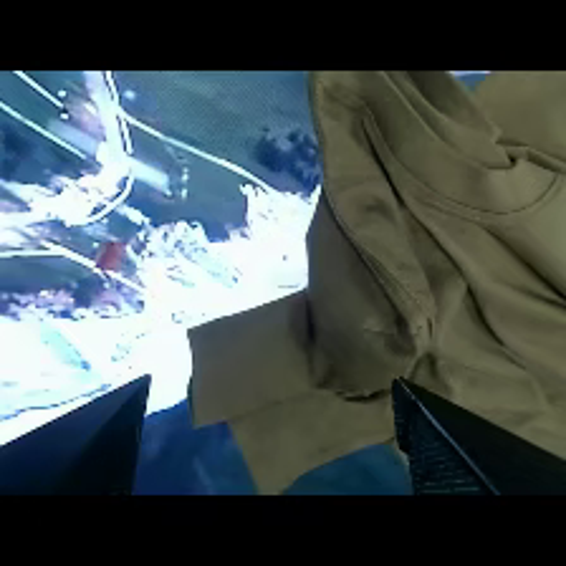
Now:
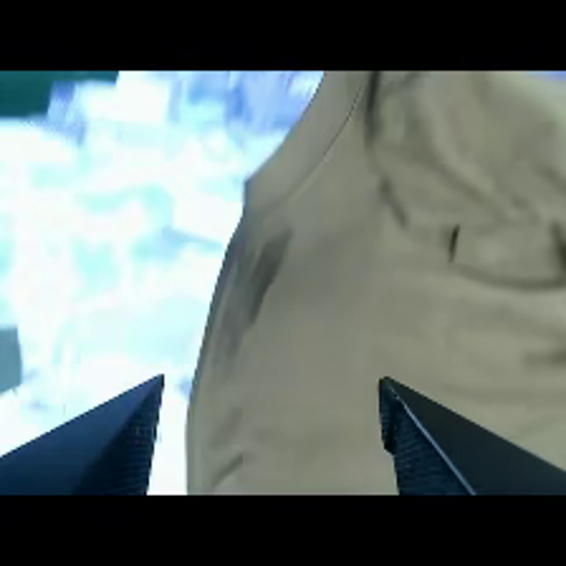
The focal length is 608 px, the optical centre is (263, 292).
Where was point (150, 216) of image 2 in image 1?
out of view
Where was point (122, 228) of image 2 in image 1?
out of view
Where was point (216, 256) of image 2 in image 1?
out of view
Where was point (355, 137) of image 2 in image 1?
out of view
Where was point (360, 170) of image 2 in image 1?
out of view
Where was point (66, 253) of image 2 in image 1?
out of view
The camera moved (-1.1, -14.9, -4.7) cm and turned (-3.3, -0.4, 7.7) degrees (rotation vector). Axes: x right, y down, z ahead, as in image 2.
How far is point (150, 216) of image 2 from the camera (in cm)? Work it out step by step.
In image 1: out of view, so can't triangulate
Estimated depth: about 31.2 cm
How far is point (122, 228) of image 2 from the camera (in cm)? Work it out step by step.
In image 1: out of view, so can't triangulate
Estimated depth: about 30.8 cm
